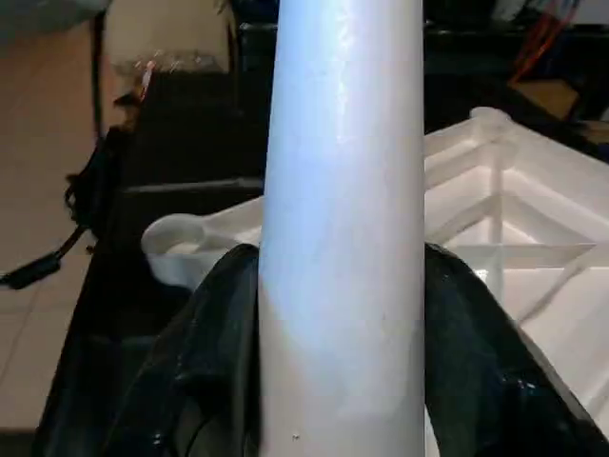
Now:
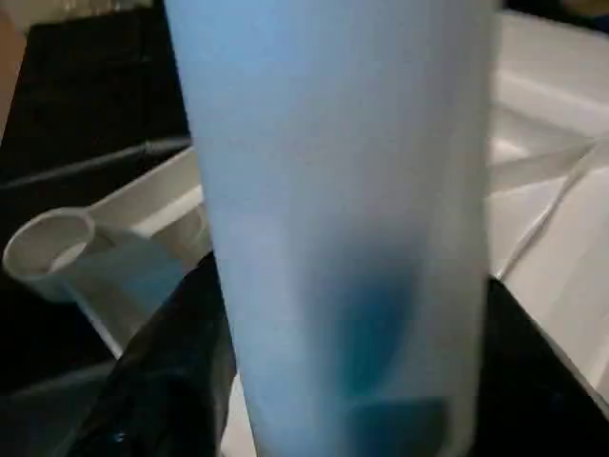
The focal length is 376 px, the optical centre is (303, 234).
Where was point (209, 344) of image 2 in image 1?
on the gripper
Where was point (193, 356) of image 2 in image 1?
on the gripper
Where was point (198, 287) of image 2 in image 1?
on the gripper
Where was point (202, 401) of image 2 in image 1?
on the gripper
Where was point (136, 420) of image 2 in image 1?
on the gripper
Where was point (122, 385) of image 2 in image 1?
on the gripper
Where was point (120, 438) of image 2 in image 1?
on the gripper
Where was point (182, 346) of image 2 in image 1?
on the gripper
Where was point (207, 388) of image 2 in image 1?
on the gripper
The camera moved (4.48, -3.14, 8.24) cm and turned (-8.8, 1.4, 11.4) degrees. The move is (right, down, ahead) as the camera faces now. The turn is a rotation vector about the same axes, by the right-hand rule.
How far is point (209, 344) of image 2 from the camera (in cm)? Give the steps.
In image 1: it moves with the camera, so can't triangulate
Estimated depth ~ 6.7 cm
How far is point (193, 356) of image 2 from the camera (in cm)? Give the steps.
In image 1: it moves with the camera, so can't triangulate
Estimated depth ~ 6.3 cm
